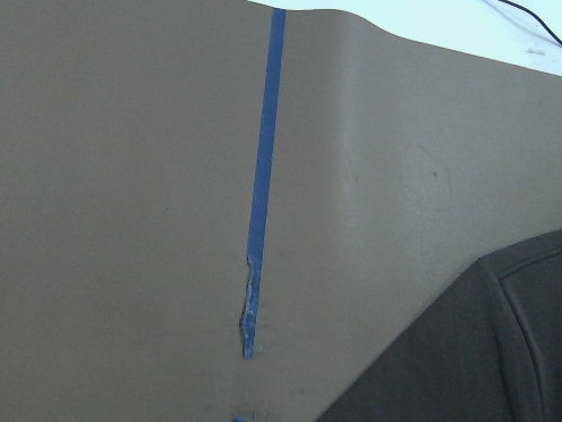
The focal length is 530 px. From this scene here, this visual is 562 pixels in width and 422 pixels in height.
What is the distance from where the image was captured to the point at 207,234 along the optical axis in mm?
313

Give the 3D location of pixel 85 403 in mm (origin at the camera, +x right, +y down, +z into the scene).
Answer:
(-99, 97, 259)

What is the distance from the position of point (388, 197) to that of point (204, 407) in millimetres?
178

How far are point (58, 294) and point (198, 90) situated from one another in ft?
0.525

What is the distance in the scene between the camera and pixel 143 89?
344 millimetres

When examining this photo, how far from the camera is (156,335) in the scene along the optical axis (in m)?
0.282

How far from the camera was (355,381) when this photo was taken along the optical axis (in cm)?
29.8

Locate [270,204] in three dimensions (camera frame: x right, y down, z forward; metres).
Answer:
(-0.007, -0.004, 0.331)

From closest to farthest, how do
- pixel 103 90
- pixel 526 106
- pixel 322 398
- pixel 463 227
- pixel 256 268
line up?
pixel 322 398, pixel 256 268, pixel 103 90, pixel 463 227, pixel 526 106

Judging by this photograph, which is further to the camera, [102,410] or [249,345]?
[249,345]

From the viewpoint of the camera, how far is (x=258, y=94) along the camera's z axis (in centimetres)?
36.4

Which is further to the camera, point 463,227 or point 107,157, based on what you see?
point 463,227

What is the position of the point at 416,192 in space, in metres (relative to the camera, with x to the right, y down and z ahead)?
(0.092, -0.013, 0.362)

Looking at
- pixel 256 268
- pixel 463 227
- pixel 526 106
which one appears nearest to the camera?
pixel 256 268

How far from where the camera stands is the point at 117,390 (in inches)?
10.45

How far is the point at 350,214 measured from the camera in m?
0.342

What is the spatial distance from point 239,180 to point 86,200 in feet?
0.304

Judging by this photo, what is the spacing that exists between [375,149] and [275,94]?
78 millimetres

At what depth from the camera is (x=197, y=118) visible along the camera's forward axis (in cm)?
34.4

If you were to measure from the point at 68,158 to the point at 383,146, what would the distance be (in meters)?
0.207

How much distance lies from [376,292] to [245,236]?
8.7cm

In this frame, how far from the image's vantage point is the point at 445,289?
33.7 centimetres

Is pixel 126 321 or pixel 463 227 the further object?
pixel 463 227
